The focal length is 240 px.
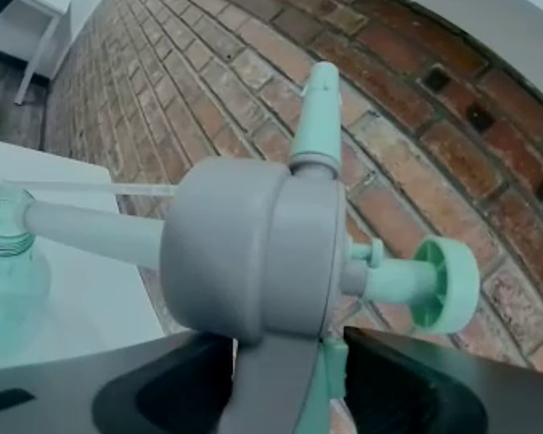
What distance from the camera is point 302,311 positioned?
68 millimetres

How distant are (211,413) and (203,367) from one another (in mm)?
24

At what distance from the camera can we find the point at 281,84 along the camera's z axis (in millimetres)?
372

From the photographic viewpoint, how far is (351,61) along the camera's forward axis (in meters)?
0.32

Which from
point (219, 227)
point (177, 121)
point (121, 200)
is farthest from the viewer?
point (121, 200)

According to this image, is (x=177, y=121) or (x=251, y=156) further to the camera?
(x=177, y=121)

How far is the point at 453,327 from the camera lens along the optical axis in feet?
0.23

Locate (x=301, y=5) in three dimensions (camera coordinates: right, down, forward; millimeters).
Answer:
(50, -403, 372)

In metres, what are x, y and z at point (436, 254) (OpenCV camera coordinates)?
(0.062, 0.015, 0.080)

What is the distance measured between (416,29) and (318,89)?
0.33 meters

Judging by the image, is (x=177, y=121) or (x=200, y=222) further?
(x=177, y=121)

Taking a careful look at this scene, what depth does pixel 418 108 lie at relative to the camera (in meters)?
0.27

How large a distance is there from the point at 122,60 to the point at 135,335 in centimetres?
88.2

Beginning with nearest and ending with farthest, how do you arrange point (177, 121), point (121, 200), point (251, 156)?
point (251, 156), point (177, 121), point (121, 200)

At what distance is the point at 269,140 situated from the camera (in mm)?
371

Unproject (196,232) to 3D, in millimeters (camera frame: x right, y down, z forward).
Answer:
(-22, 4, 70)

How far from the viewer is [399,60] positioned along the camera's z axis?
282mm

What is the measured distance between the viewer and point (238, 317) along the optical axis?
0.229 feet

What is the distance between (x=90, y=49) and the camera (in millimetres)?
998

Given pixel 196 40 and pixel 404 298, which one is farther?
pixel 196 40

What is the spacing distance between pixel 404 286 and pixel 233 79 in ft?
1.53

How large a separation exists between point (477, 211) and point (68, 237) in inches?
14.32

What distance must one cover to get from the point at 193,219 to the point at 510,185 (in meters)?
0.33
